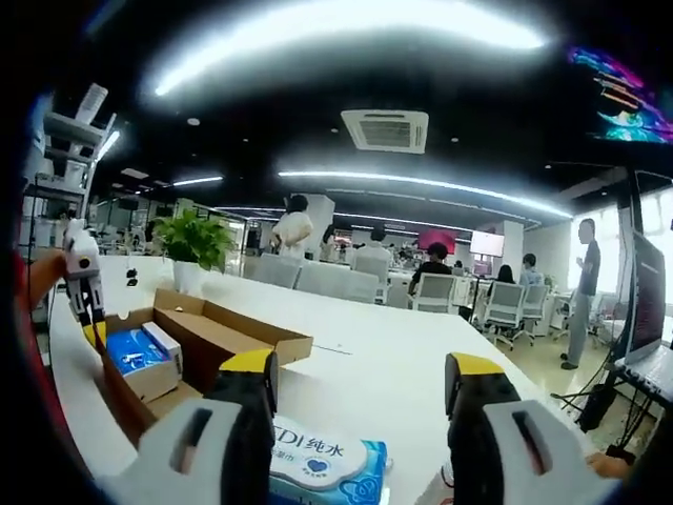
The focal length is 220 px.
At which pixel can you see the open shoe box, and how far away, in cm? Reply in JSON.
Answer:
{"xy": [195, 337], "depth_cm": 25.2}

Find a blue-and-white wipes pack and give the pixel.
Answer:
[321,468]

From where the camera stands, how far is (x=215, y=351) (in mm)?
242

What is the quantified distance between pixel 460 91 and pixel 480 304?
3.18m

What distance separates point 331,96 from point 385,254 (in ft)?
6.47

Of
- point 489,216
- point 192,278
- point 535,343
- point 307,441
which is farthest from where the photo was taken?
point 489,216

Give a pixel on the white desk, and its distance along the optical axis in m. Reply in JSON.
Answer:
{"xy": [389, 368], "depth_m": 0.442}

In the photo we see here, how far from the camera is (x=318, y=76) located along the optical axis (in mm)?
1645

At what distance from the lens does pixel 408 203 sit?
15.174 ft

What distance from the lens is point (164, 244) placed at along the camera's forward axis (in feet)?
2.11

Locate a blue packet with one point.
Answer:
[131,350]

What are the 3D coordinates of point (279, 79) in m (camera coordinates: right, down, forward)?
(-0.792, -1.867, 1.671)

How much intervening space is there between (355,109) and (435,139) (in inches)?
43.73

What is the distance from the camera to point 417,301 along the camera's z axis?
2.46 m

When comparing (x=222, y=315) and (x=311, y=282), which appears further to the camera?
(x=311, y=282)

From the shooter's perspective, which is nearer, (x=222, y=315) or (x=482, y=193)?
(x=222, y=315)

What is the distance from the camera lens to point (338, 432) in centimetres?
22.7

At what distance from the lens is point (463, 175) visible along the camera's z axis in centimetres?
316.4

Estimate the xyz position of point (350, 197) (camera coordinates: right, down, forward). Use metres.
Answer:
(-0.084, -1.321, 4.787)

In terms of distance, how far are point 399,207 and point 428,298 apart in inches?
104.24

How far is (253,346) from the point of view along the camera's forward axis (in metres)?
0.33
